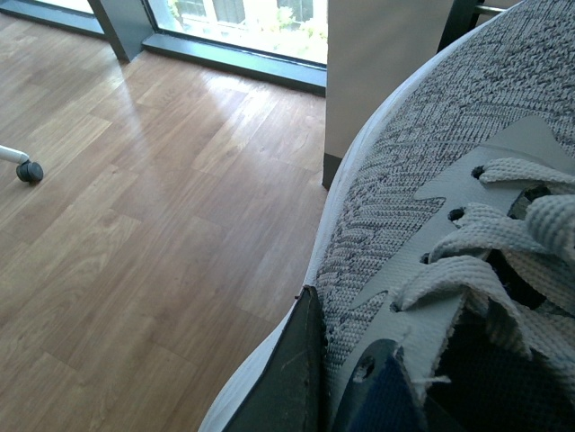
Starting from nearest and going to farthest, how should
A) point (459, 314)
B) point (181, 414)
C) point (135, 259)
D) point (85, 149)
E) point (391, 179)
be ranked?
point (459, 314) → point (391, 179) → point (181, 414) → point (135, 259) → point (85, 149)

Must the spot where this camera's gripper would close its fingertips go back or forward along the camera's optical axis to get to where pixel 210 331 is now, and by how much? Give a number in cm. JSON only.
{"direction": "forward", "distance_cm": 66.5}

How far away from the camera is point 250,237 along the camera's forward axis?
0.898 meters

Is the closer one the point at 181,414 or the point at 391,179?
the point at 391,179

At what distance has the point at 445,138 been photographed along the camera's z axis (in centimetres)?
10.9

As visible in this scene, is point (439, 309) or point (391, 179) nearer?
point (439, 309)

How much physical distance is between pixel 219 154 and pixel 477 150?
103.0 cm

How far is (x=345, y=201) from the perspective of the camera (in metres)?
0.115

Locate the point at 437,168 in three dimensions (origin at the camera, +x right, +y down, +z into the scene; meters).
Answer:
(0.043, -0.015, 0.103)

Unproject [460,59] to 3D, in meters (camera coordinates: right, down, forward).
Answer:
(0.061, -0.057, 0.126)

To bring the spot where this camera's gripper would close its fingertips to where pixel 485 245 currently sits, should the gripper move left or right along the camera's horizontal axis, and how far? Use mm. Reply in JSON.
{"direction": "right", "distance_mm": 34}

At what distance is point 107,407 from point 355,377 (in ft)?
2.646

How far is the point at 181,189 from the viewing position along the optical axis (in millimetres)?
1012

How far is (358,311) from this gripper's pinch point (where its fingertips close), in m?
0.020

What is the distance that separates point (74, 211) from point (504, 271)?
44.40 inches

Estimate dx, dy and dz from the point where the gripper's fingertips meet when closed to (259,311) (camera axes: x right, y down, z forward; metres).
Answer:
(-0.071, 0.177, 0.681)

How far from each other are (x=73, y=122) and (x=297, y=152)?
2.666 ft

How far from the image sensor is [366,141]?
5.12 inches

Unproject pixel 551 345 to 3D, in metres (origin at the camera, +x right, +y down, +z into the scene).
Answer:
(0.056, 0.026, 0.076)

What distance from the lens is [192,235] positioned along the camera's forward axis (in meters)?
0.914

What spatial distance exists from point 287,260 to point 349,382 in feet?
2.571

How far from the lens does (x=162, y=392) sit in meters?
0.708

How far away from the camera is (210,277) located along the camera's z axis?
0.840m

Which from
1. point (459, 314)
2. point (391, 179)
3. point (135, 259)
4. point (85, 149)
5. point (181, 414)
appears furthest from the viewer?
point (85, 149)

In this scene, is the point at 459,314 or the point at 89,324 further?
the point at 89,324

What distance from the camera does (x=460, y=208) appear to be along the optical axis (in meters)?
0.088

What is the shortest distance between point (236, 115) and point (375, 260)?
3.837ft
